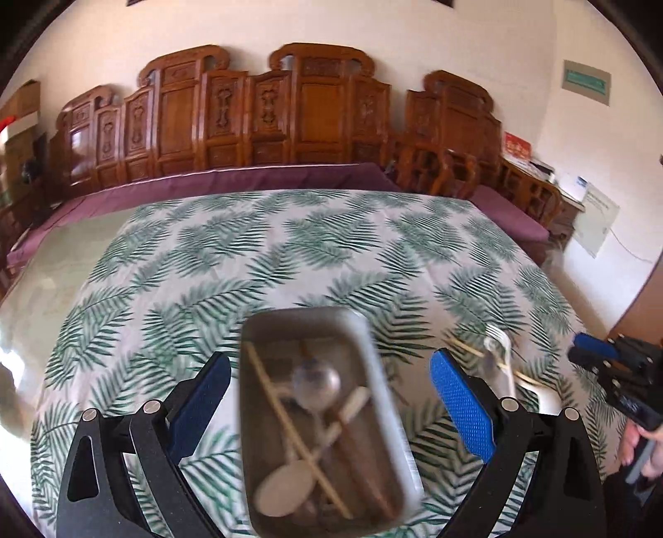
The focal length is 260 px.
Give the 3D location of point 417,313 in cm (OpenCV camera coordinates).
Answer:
(11.7, 4.2, 32.8)

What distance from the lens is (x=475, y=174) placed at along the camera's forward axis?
2.350 feet

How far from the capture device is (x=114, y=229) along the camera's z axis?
41.9 cm

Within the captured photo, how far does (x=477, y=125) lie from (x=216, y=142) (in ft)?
4.736

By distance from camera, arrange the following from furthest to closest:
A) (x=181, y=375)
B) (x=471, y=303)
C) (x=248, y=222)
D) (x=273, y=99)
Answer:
1. (x=273, y=99)
2. (x=248, y=222)
3. (x=471, y=303)
4. (x=181, y=375)

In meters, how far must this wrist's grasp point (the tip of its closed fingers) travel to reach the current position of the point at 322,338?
0.152

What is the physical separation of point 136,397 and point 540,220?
1.643 m

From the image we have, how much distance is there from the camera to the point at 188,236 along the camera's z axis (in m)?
0.414

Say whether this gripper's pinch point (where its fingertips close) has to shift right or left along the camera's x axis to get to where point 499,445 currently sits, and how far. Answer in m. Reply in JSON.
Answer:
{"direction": "right", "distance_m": 0.048}

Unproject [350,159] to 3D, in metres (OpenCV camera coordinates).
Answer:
(0.095, -0.602, 1.156)

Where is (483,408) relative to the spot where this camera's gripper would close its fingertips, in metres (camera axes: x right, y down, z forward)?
(0.052, 0.008, -0.064)

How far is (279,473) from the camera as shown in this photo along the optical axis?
156 mm

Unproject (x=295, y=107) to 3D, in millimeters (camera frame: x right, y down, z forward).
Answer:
(-167, -813, 978)

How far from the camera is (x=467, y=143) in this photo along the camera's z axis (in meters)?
1.178

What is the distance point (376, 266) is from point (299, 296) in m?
0.134

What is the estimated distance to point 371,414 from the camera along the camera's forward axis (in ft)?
0.714

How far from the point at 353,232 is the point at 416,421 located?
0.340m

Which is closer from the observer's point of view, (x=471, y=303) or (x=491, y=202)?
(x=471, y=303)

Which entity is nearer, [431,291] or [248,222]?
[431,291]

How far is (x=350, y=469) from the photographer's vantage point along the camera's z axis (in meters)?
0.179

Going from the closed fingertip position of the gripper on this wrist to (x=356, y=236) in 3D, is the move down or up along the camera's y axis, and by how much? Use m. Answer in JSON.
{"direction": "up", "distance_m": 0.115}

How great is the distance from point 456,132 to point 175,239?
1467 millimetres

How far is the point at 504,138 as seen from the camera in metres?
1.179

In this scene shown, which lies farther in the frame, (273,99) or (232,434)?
(273,99)

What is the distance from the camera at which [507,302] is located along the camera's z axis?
1.185ft

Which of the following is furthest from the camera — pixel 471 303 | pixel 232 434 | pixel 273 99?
pixel 273 99

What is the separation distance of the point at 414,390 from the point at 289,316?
0.502 ft
